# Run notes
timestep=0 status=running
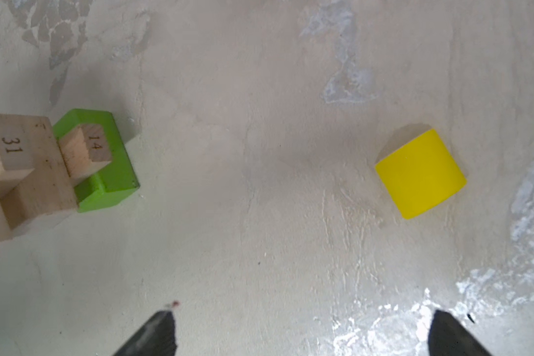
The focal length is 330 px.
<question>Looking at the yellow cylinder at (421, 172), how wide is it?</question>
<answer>My estimate is 3.4 cm.</answer>
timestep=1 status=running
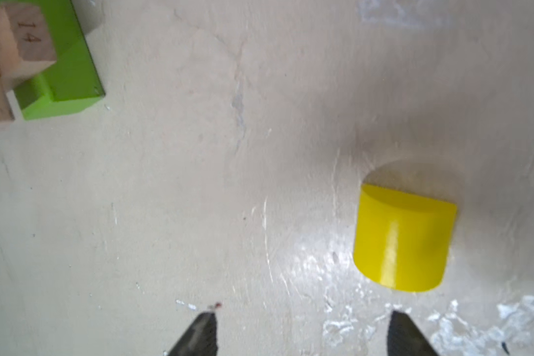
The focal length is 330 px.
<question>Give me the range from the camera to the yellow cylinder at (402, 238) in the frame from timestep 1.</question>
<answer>Its depth is about 11.5 cm.</answer>
